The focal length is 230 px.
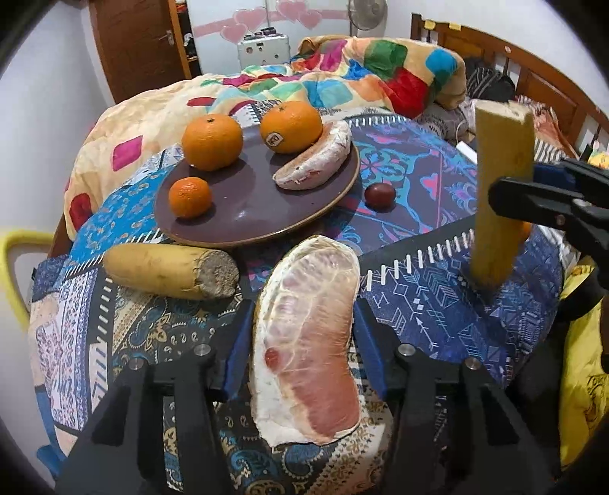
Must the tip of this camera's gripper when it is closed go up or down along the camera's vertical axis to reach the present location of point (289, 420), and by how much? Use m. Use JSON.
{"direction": "down", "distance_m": 0.039}

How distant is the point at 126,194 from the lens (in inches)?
9.10

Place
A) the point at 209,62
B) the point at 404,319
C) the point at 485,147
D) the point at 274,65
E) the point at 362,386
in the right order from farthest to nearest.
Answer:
the point at 209,62 > the point at 274,65 > the point at 404,319 > the point at 362,386 > the point at 485,147

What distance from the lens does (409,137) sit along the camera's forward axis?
0.820ft

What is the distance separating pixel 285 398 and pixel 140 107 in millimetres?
795

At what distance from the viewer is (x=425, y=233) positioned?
0.160 m

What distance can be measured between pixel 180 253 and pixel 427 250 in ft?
0.535

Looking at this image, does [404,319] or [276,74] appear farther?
[276,74]

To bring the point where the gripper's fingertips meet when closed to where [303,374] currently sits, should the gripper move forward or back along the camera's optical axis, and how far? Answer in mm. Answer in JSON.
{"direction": "back", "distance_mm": 40}

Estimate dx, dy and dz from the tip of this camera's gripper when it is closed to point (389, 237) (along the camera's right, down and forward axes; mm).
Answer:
(60, -40, 28)

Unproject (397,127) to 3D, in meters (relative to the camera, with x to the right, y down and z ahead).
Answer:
(0.123, -0.157, 0.267)

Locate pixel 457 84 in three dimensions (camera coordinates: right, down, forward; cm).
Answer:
(46.2, -49.1, 46.9)

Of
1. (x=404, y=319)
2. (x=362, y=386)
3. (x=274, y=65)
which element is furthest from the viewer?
(x=274, y=65)

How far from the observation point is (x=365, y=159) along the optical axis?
224 millimetres

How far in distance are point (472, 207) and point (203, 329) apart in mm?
240

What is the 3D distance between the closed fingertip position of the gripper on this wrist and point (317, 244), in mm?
36

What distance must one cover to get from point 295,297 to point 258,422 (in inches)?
2.48

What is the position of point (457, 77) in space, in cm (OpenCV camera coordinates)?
(44.8, -49.5, 44.1)

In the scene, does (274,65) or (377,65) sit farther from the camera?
(274,65)

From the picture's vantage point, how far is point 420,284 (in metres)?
0.134

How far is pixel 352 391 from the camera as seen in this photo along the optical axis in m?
0.091

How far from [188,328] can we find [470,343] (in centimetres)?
17.4

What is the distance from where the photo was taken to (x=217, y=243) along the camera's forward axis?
0.463 ft

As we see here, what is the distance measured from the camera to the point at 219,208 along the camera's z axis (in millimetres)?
187

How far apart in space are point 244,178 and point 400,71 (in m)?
0.599

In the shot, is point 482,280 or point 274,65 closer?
point 482,280

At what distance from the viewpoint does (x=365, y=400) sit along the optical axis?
0.094 meters
